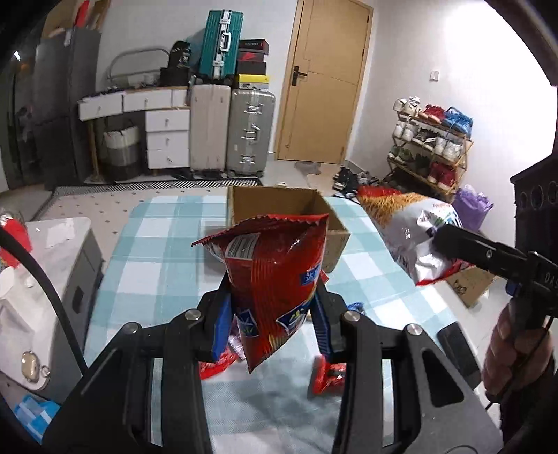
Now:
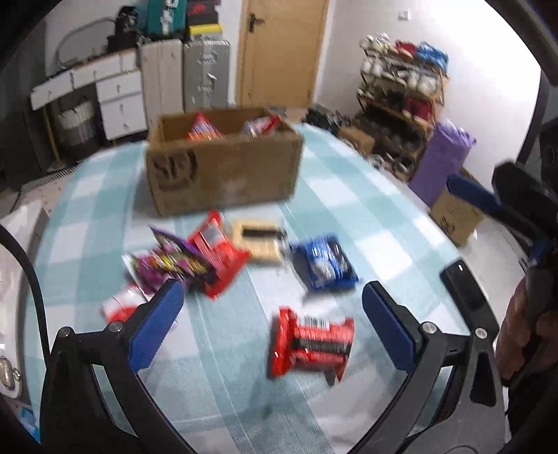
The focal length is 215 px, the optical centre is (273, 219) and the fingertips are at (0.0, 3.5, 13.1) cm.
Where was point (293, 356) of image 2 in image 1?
[329, 380]
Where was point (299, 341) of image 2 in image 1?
[334, 371]
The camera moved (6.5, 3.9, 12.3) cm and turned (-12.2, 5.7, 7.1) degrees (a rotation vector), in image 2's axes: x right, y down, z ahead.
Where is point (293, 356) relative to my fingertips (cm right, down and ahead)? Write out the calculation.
Match in image 1: (329, 380)
Lens distortion: too large to triangulate
Depth by eye ≈ 16.7 cm
Right of the camera ≈ 1.8 cm
Down from the camera ≈ 12.6 cm
From the fingertips = (right, down, depth) - fingertips = (1.8, 12.6, 16.7) - (0.0, 3.5, 13.1) = (1.8, 9.1, 3.6) cm
If I closed now, would that point be between the fingertips? no
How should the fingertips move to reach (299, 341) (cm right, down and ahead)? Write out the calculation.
Match in image 1: (334, 371)
Lens distortion: too large to triangulate
Depth by eye ≈ 17.0 cm
Right of the camera ≈ 2.4 cm
Down from the camera ≈ 11.0 cm
From the fingertips = (right, down, depth) - fingertips = (2.4, 11.0, 17.0) - (0.0, 3.5, 13.1) = (2.4, 7.5, 3.9) cm
If I closed now, would that point be between the fingertips? no
